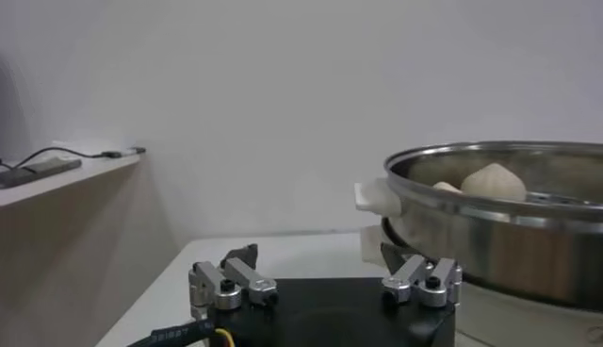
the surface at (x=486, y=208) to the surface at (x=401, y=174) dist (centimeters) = 18
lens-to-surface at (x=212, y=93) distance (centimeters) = 64
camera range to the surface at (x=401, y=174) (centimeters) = 41
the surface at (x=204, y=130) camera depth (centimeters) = 67
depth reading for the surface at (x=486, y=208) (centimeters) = 23
